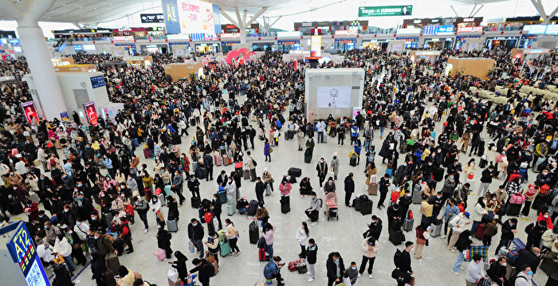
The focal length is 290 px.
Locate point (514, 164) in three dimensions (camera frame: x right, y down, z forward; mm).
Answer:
(7813, 714, 9523)

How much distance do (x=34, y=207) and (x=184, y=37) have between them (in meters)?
59.0

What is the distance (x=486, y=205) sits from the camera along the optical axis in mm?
7648

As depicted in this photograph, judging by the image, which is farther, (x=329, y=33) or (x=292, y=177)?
(x=329, y=33)

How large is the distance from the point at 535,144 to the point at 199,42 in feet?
202

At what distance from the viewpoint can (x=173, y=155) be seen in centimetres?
1158

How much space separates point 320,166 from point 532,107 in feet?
55.8

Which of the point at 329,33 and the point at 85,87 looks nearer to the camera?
the point at 85,87

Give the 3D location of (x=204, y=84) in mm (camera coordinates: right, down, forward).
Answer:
(-6956, -5505, 26797)

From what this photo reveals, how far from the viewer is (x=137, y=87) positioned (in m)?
25.3

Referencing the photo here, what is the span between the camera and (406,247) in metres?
5.68

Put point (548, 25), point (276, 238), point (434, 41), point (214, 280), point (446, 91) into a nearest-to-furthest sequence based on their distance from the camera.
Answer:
point (214, 280) → point (276, 238) → point (446, 91) → point (548, 25) → point (434, 41)

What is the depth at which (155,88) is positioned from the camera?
85.6 ft

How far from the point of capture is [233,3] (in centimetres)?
4469

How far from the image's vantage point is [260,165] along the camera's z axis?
12688 millimetres

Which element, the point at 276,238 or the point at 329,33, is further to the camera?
the point at 329,33

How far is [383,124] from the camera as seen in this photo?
15.2m

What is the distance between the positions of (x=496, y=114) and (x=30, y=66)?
2664 centimetres

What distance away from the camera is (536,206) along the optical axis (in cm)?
883

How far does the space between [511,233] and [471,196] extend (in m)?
3.60

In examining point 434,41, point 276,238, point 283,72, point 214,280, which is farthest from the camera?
point 434,41

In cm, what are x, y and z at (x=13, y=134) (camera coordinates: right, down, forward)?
(-1548, -51, 1677)

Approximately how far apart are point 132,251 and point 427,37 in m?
60.2
